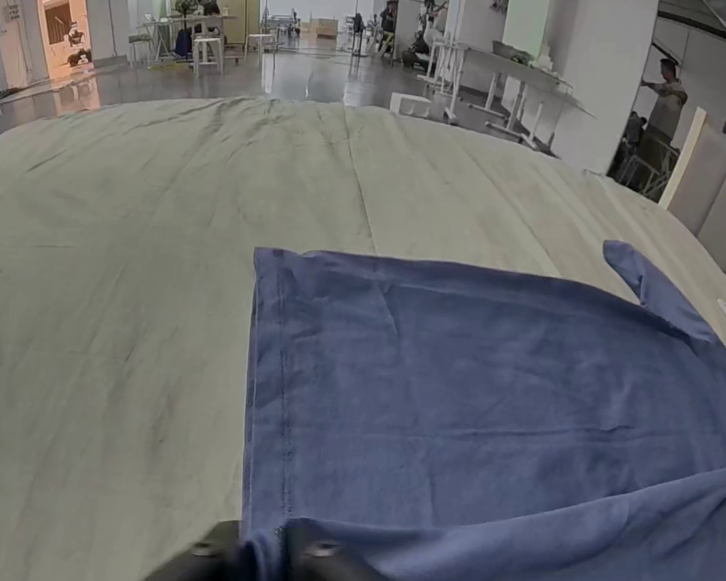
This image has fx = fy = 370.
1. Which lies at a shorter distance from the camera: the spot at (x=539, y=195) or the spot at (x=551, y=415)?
the spot at (x=551, y=415)
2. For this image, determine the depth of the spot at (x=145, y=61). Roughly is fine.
4.45 m
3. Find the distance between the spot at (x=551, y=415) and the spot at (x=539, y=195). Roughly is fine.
0.45 m
